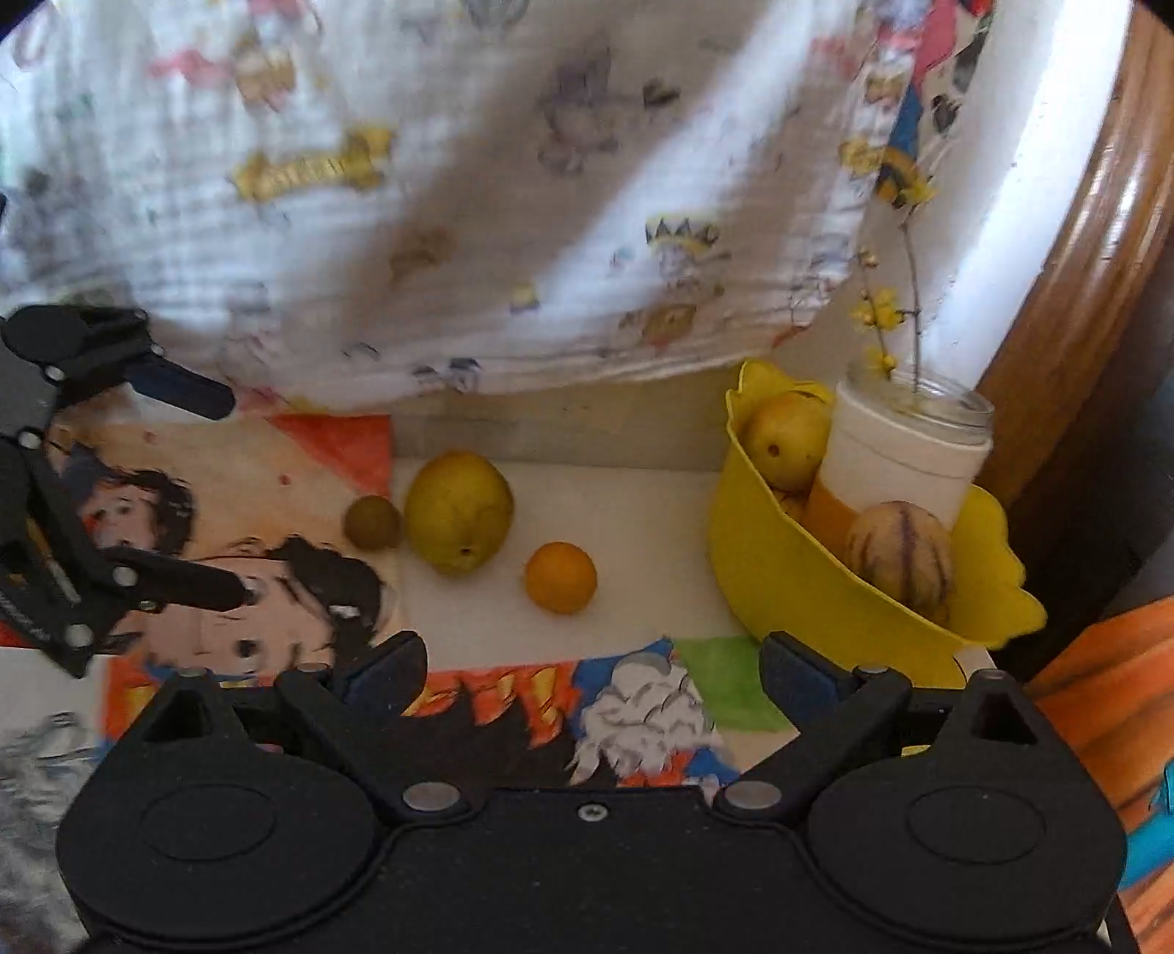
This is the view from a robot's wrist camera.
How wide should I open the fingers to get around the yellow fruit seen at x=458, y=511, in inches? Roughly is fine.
~2 in
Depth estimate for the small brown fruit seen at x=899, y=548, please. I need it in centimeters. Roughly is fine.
~19 cm
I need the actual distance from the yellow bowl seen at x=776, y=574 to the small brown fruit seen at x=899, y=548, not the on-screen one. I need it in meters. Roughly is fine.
~0.06 m
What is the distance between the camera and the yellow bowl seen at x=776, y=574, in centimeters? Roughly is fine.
~24 cm
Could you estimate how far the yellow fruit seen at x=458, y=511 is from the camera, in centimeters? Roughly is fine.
~23 cm
